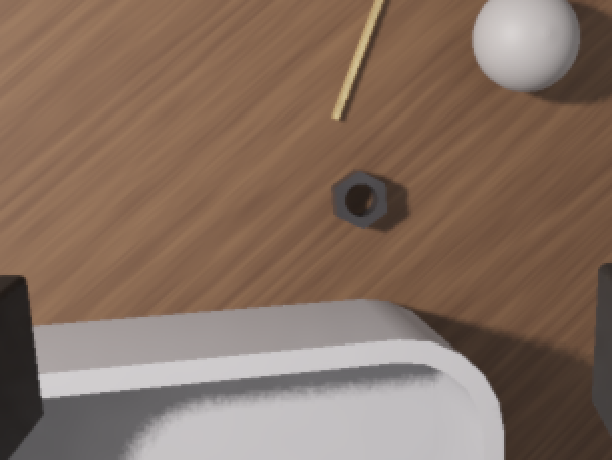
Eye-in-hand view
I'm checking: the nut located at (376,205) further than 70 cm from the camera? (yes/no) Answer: no
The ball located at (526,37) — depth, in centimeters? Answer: 28.9 cm
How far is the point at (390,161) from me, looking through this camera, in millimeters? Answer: 328 mm
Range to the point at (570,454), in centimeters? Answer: 35.4 cm
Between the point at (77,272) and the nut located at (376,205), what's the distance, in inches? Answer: 4.4 in
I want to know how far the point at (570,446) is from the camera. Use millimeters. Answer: 354 mm
